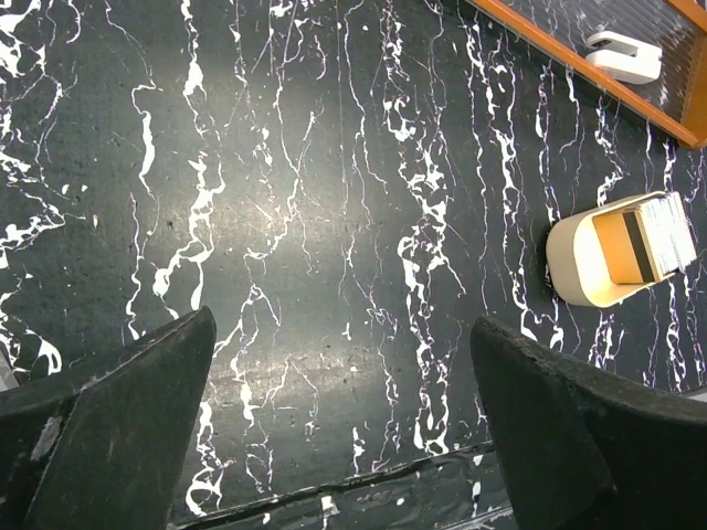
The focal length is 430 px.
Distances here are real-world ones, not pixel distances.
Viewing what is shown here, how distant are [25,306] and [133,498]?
0.263m

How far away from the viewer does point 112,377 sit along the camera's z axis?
0.089m

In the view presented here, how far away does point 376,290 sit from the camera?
0.400 meters

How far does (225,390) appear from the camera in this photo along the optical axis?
1.130 feet

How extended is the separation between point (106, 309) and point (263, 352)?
12.2 cm

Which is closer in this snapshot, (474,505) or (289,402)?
(289,402)

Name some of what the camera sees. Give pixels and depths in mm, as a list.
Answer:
- tray [581, 55]: 515 mm

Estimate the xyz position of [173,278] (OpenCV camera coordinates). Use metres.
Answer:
(-0.131, 0.008, 0.331)

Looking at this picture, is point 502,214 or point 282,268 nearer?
point 282,268

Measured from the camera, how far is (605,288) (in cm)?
49.8

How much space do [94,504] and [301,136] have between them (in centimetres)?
33.3

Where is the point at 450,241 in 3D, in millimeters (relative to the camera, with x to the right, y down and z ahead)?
(105, -27, 434)

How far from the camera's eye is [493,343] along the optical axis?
0.415 ft

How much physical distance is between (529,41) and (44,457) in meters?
0.561

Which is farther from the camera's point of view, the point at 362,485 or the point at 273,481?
the point at 362,485

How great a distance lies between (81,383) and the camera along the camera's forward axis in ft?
0.280

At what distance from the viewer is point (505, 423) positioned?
0.382 feet

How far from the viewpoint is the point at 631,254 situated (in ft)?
1.594
